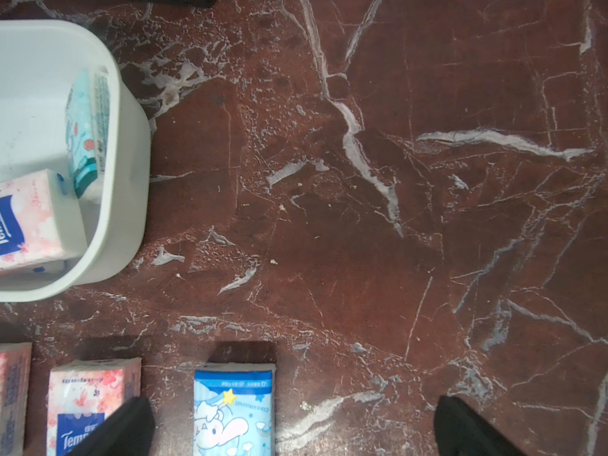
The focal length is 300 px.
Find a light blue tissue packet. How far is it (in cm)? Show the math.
Location: (232, 416)
Edges: (193, 433), (272, 433)
Apparent size = 272 - 193 = 79 px
Physical size ≈ 5.1 cm
Depth = focal length · physical size / apparent size = 300 · 5.1 / 79 = 19.4 cm
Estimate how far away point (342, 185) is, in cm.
23.6
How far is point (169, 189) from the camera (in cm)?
24.3
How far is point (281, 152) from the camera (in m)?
0.242
